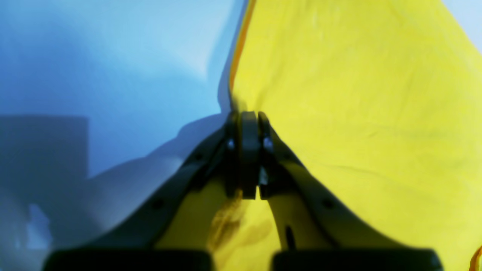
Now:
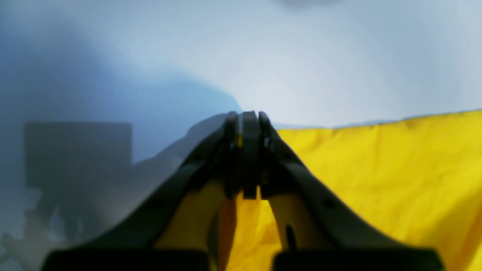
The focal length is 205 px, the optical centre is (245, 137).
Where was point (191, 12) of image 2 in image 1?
out of view
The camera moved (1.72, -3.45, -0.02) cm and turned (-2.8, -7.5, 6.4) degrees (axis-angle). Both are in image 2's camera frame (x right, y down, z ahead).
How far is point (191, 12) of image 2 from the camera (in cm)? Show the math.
In image 1: out of view, so can't triangulate
Estimated depth ≈ 11.1 cm
